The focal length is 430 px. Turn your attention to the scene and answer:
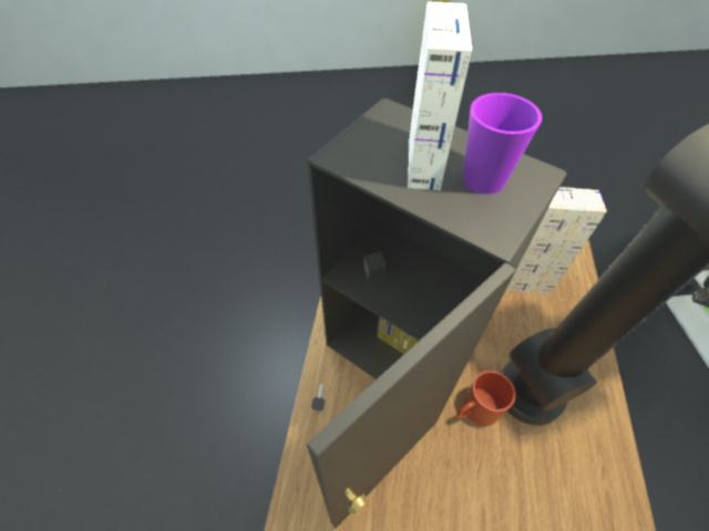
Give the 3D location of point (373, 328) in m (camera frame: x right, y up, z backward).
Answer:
(0.046, -0.148, -1.011)

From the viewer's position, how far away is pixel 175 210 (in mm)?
2313

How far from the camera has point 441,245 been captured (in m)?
0.788

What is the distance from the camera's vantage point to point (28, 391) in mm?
1708

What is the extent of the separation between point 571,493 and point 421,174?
70.1 centimetres

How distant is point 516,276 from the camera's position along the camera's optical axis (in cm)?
103.2

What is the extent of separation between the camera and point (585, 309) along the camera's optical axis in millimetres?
655

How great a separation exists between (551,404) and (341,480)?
46.8 cm

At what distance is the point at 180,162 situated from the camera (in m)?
2.555

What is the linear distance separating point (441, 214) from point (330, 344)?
56.2 cm

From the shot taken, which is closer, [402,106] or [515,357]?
[402,106]

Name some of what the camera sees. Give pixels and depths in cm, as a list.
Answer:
- cup (496, 146): 45.8 cm
- box (438, 92): 42.4 cm
- mug (490, 395): 91.7 cm
- cube (374, 266): 74.8 cm

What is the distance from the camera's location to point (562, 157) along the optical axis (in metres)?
2.606

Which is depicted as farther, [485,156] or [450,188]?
[450,188]

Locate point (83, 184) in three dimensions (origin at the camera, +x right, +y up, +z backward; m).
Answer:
(-1.542, 0.464, -2.433)

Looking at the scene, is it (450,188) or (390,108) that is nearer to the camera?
(450,188)

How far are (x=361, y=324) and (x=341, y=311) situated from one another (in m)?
0.092

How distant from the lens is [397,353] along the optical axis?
972mm
